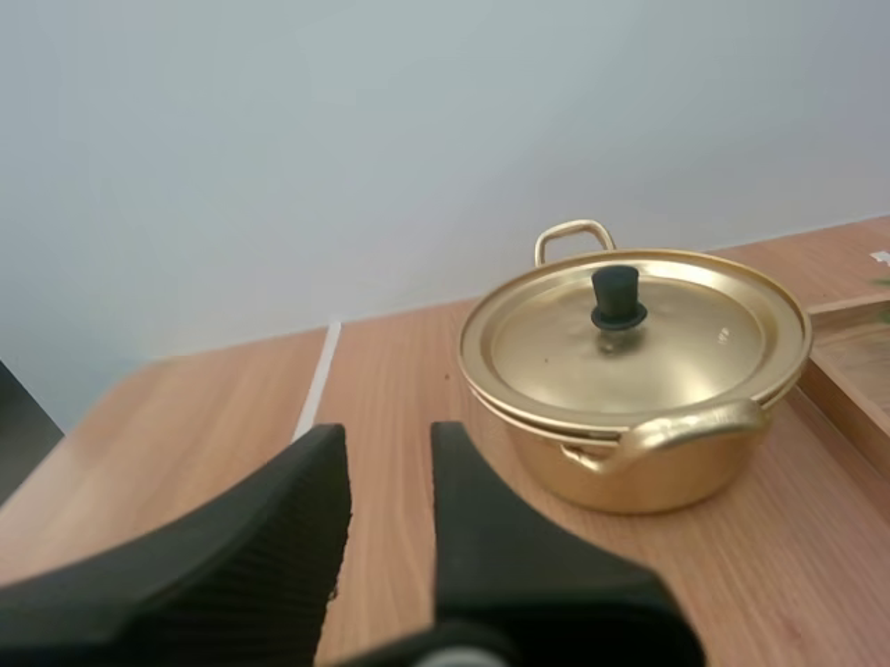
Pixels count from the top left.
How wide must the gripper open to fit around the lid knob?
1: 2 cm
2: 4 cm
1

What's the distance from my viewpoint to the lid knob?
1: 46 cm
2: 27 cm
2

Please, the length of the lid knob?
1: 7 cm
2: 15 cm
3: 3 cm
3

